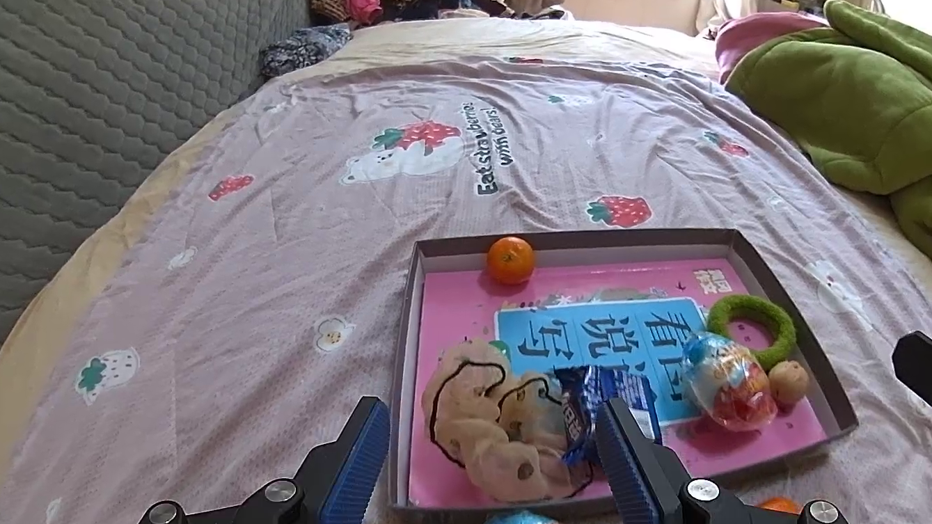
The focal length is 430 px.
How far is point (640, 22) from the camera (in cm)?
229.3
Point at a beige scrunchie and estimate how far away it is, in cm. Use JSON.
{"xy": [486, 430], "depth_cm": 19.9}
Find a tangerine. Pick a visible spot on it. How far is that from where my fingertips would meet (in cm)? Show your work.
Where the fingertips would meet: pixel (495, 406), depth ≈ 13.1 cm
Tangerine: pixel (511, 259), depth ≈ 33.4 cm
Forward = object depth − fingertip depth = 33.4 − 13.1 = 20.3 cm
Right of the fingertips ≈ 1.2 cm
Down from the fingertips ≈ -6.2 cm
Straight-line distance = √(forward² + right² + down²) = √(20.3² + 1.2² + (-6.2)²) = 21.3 cm
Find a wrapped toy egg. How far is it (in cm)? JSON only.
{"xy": [730, 385], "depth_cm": 22.3}
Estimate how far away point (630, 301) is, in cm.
33.5
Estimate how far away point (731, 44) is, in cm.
68.9
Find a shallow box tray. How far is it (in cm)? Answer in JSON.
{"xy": [705, 282], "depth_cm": 34.8}
